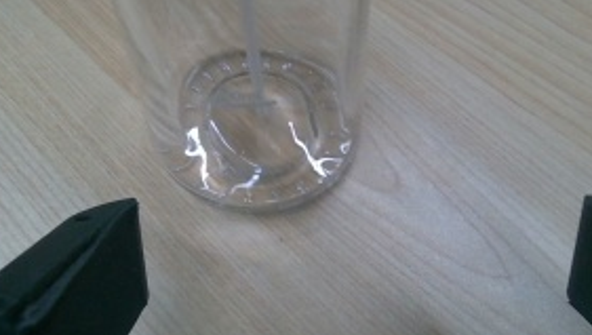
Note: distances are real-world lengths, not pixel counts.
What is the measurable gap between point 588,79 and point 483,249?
0.269 feet

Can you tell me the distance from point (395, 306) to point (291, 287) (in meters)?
0.028

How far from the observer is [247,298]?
0.122 m

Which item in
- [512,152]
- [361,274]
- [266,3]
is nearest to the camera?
[361,274]

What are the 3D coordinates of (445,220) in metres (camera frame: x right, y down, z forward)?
(0.045, 0.016, 0.134)

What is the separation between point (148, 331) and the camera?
11.7 centimetres

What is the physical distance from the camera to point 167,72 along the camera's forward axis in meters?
0.156

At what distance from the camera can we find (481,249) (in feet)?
0.427

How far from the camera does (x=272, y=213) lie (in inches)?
5.26

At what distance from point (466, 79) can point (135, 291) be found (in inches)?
5.05

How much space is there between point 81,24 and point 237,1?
55mm

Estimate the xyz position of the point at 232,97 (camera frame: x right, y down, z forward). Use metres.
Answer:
(-0.021, -0.023, 0.152)

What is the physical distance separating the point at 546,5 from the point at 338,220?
0.126 m

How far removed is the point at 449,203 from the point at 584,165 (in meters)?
0.049

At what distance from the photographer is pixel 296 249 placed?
129 mm

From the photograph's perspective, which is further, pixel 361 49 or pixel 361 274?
pixel 361 49

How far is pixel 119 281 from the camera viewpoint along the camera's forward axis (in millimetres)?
78

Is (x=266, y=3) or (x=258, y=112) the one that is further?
(x=266, y=3)

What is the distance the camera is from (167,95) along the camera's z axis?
5.95 inches

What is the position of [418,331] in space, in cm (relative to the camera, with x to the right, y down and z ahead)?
(3.3, 4.4, 11.9)

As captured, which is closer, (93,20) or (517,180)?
(517,180)

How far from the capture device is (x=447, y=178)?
140 mm

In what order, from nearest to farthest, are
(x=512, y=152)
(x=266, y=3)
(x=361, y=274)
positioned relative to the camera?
(x=361, y=274) → (x=512, y=152) → (x=266, y=3)
